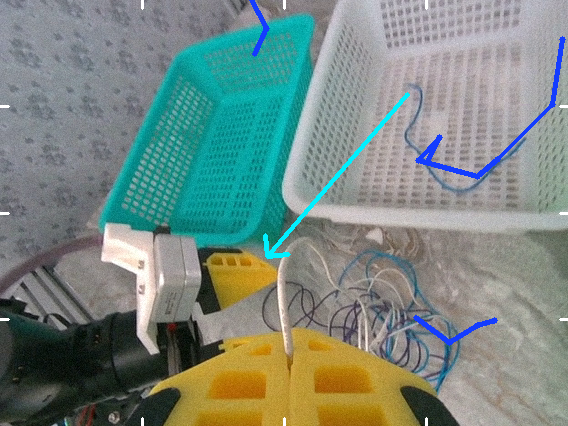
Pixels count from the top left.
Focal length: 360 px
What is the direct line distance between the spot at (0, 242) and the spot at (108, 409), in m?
0.39
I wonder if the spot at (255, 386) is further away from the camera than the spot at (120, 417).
No
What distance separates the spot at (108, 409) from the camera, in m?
0.46
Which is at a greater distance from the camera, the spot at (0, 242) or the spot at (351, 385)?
spot at (0, 242)
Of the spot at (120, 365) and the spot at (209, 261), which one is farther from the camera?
spot at (209, 261)
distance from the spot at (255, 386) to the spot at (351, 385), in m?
0.02
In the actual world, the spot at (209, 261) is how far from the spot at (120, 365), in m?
0.10
